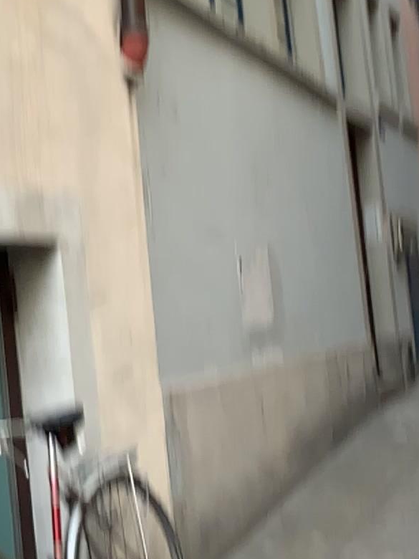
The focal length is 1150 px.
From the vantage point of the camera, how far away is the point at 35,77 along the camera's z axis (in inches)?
155

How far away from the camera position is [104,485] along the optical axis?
157 inches

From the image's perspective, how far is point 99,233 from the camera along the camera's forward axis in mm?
4311

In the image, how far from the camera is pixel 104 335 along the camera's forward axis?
4.27 meters

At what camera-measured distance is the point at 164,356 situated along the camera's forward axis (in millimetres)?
4807

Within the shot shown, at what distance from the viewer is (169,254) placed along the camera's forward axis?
497 cm
